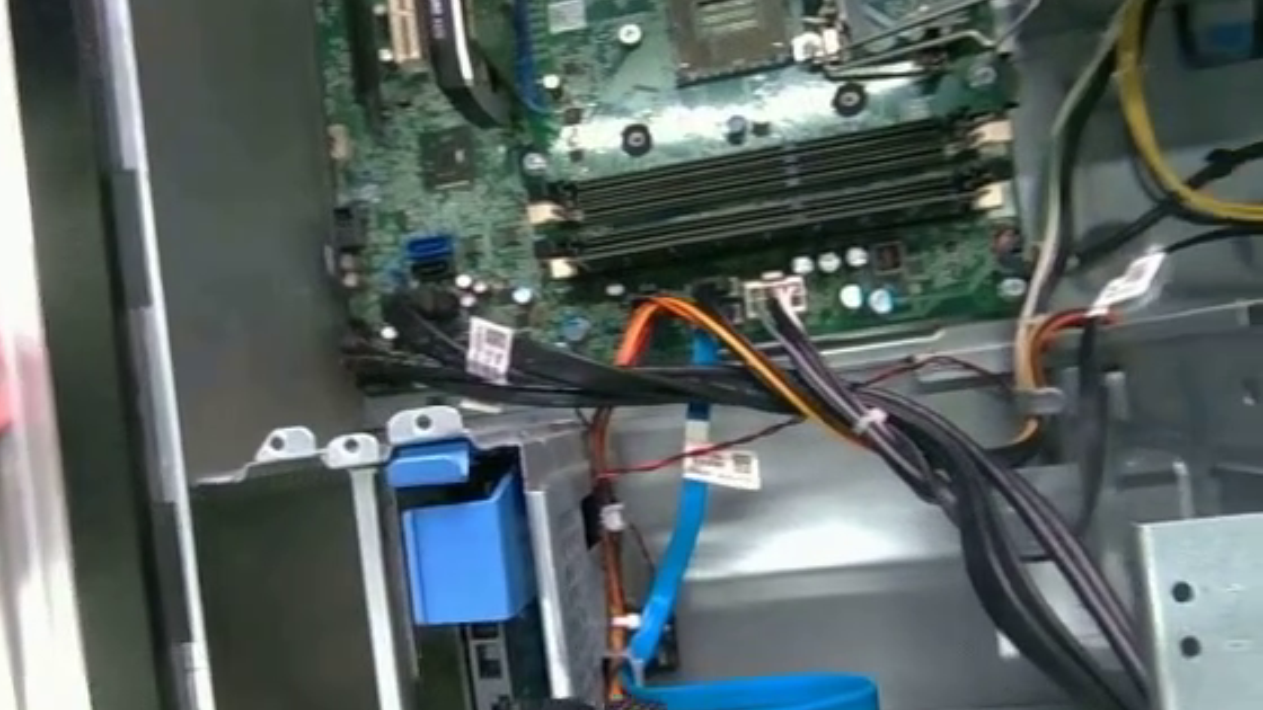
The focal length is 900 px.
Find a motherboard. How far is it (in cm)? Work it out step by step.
Pixel: (628, 71)
Endpoints: (325, 102), (1011, 102)
Span in the image = 1011 - 325 = 686 px
Real span ≈ 25.0 cm
Distance from the camera = focal length * real span / span in the image = 900 * 25.0 / 686 = 32.8 cm
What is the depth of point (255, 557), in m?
0.265
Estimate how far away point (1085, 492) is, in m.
0.236
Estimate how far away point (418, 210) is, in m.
0.346
